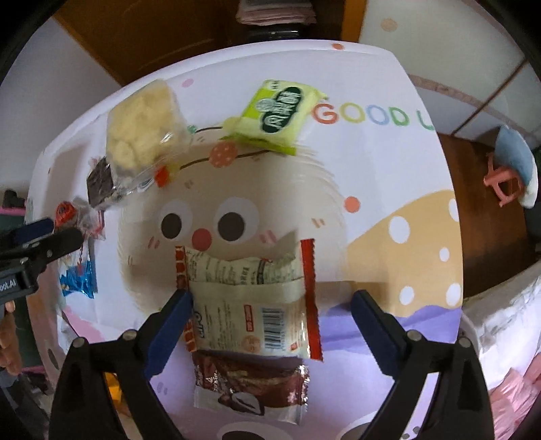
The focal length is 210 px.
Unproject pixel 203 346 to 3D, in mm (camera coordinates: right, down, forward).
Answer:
(-44, 73, 115)

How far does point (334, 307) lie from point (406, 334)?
0.05 metres

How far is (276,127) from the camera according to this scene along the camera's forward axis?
114 mm

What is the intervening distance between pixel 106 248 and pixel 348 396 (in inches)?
8.94

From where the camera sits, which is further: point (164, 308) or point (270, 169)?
point (270, 169)

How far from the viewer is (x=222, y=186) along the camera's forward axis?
131 mm

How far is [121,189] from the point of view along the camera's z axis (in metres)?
0.13

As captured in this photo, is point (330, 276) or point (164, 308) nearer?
point (164, 308)

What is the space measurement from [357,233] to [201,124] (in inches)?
5.46

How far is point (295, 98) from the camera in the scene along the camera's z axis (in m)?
0.12

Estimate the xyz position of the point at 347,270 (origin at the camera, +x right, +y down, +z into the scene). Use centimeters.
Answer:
(4.6, 2.2, 11.7)

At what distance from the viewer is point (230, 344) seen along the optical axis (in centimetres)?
10.9

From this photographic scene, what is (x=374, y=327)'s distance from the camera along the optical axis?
0.264 ft

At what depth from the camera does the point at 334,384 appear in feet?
0.36

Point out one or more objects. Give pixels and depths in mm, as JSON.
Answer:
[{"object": "cartoon tablecloth", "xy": [389, 210], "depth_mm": 118}, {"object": "brown packet", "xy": [250, 393], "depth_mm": 99}, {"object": "beige packet", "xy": [250, 305], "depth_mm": 105}, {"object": "green packet", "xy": [281, 112], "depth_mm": 115}]

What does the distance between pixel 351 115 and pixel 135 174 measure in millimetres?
168

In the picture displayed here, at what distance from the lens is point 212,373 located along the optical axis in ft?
0.37

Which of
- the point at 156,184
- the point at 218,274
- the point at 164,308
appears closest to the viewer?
the point at 164,308
